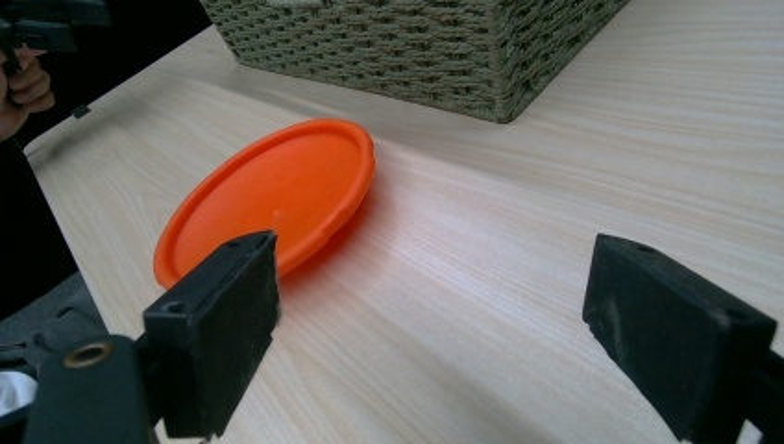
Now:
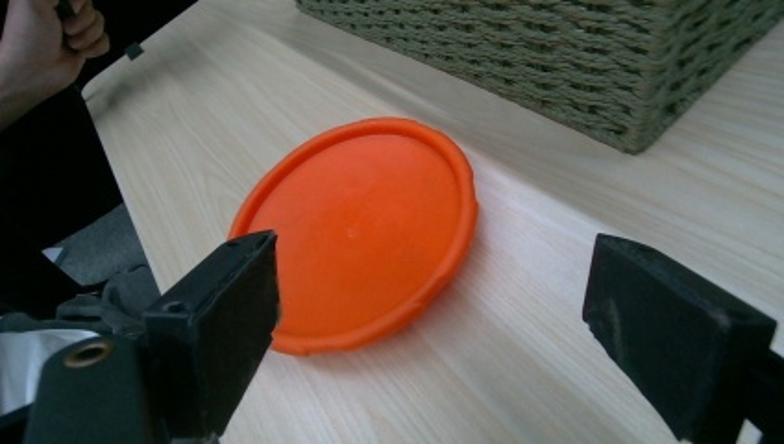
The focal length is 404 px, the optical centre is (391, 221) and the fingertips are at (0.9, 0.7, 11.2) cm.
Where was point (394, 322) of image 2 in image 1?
[302, 266]
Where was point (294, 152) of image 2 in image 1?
[228, 160]
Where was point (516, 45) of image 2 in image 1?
[405, 49]
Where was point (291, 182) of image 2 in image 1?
[225, 186]
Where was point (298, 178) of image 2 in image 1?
[231, 181]
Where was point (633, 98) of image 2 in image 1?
[490, 72]
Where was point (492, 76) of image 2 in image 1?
[394, 83]
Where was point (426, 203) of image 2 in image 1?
[339, 178]
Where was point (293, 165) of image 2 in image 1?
[226, 171]
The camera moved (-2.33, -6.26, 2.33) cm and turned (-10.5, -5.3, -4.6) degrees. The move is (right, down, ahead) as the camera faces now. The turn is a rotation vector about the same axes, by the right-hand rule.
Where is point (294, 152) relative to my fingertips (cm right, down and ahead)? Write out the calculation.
In image 1: (228, 160)
Lens distortion: small
With the camera's turn undone = (228, 160) rotated by (10.5, 5.3, 4.6) degrees = (272, 73)
Parallax in y = 73 - 152 = -79 px
Pixels from centre = 73 - 221 = -148 px
Depth = (focal length * move down - pixels from centre * move ahead) / parallax = (404 * (-6.26) - (-148) * 2.33) / (-79) = (-2529.04 - (-344.84)) / (-79) = -2184.2 / (-79) = 27.6 cm
Right of the camera = (x - centre x) * depth / focal length = (294 - 391) * 27.6 / 404 = -6.6 cm
Down from the camera = (y - centre y) * depth / focal length = (152 - 221) * 27.6 / 404 = -4.7 cm
From the fingertips = (right, down, depth) - fingertips = (-6.6, -4.7, 27.6) - (0.9, 0.7, 11.2) = (-7.5, -5.4, 16.4) cm
Between the fingers? no
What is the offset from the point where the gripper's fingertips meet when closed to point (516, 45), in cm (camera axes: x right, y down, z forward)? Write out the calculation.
In image 1: (405, 49)
Lens distortion: small
With the camera's turn undone = (405, 49) rotated by (10.5, 5.3, 4.6) degrees = (465, -46)
Parallax in y = -46 - 45 = -91 px
Pixels from centre = -46 - 221 = -267 px
Depth = (focal length * move down - pixels from centre * move ahead) / parallax = (404 * (-6.26) - (-267) * 2.33) / (-91) = (-2529.04 - (-622.11)) / (-91) = -1906.93 / (-91) = 21.0 cm
Right of the camera ≈ 6.6 cm
Down from the camera ≈ -9.3 cm
From the fingertips = (right, down, depth) - fingertips = (6.6, -9.3, 21.0) - (0.9, 0.7, 11.2) = (5.7, -10.0, 9.8) cm
Between the fingers? no
